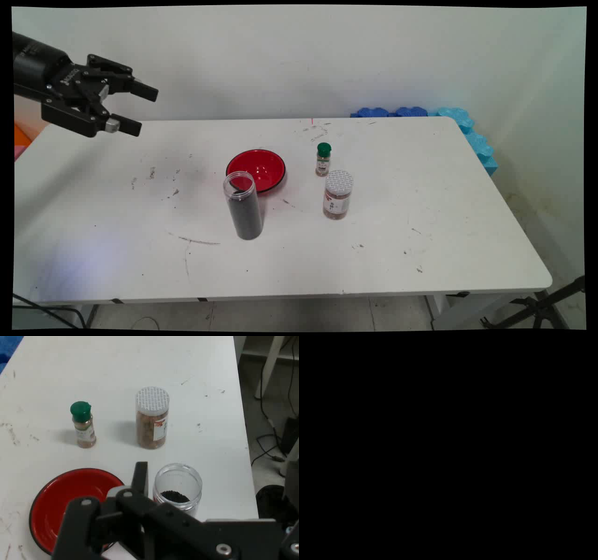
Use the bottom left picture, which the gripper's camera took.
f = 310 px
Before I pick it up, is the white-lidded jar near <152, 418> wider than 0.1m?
no
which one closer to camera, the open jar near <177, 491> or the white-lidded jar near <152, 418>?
the open jar
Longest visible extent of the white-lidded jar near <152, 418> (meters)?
approximately 0.131m
